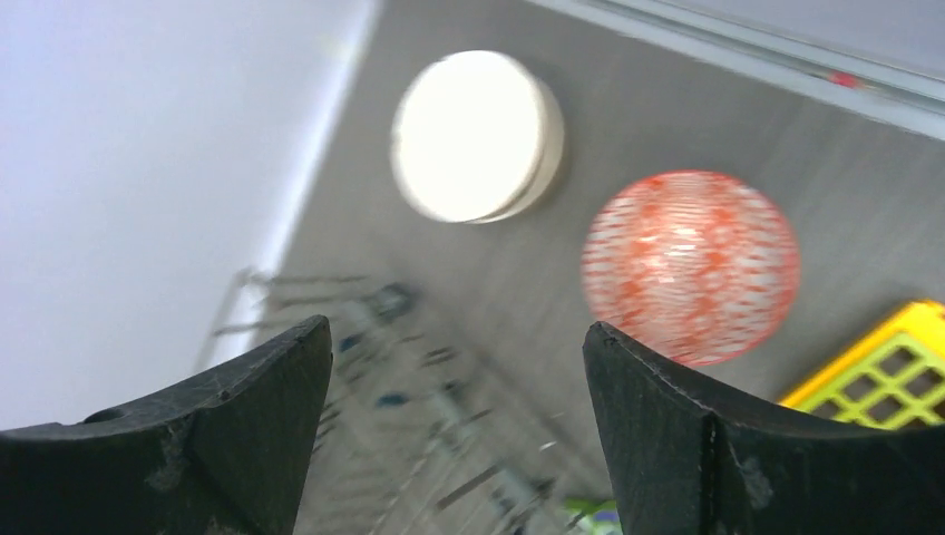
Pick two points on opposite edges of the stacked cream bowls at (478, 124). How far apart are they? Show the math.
Real span ~ 11.6 cm
Opposite edges: (478, 50), (478, 223)
Span in pixels = 223 - 50 = 173 px
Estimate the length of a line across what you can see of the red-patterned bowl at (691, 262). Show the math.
Real span ~ 12.0 cm
Opposite edges: (599, 212), (787, 313)
Span in pixels = sqrt((787 - 599)**2 + (313 - 212)**2) = 213 px
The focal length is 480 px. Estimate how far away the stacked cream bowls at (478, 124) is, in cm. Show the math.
Distance = focal length * real span / span in pixels = 480 * 11.6 / 173 = 32.2 cm
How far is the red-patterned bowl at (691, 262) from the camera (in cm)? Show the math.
Distance = focal length * real span / span in pixels = 480 * 12.0 / 213 = 27.0 cm
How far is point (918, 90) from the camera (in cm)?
26.9
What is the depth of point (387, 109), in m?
0.50
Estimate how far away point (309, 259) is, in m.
0.57
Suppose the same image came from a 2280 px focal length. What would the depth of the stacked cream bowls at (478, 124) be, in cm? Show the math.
Distance = focal length * real span / span in pixels = 2280 * 11.6 / 173 = 152.9 cm
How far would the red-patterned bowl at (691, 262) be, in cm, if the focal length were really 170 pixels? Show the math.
Distance = focal length * real span / span in pixels = 170 * 12.0 / 213 = 9.6 cm
